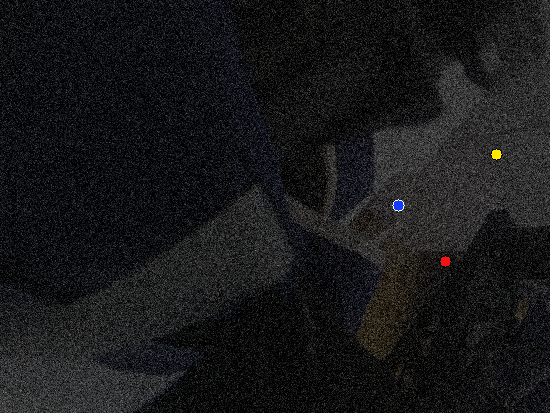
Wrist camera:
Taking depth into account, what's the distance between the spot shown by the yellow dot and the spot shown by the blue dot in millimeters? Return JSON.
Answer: {"estimate_mm": 397}
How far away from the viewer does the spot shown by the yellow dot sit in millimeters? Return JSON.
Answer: {"estimate_mm": 1055}
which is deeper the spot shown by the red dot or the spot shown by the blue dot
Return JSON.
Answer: {"estimate": "spot shown by the red dot"}
